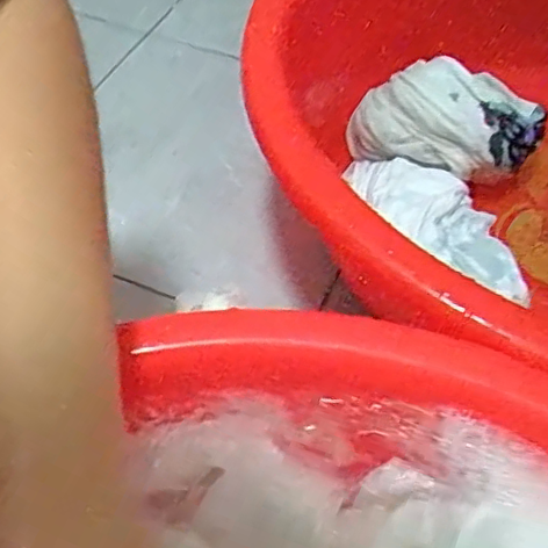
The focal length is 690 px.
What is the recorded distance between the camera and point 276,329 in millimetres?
319

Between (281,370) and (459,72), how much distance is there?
322 mm

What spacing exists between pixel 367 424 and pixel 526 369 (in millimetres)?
74

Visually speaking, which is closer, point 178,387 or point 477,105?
point 178,387

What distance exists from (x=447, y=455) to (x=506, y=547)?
0.042 metres

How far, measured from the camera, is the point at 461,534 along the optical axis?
282 millimetres

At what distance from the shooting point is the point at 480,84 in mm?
521

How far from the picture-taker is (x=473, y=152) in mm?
520

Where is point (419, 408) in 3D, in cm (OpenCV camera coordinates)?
(6.6, 6.0, 30.9)

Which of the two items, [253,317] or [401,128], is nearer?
[253,317]

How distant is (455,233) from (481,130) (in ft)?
0.316

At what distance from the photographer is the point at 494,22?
503 millimetres

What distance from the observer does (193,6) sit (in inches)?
29.27

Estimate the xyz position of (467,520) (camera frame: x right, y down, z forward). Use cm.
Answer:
(8.1, 10.3, 28.7)

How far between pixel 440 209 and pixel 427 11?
0.488 ft

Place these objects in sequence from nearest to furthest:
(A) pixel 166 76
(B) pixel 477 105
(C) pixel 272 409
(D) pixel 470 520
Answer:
(D) pixel 470 520, (C) pixel 272 409, (B) pixel 477 105, (A) pixel 166 76

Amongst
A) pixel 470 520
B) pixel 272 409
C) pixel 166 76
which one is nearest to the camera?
pixel 470 520

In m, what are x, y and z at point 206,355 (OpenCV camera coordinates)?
(-0.031, 0.038, 0.316)

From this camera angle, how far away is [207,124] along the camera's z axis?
678mm

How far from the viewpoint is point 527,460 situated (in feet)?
0.968

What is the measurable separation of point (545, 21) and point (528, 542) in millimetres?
395

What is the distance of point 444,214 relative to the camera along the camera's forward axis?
473mm

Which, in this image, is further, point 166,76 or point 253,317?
point 166,76
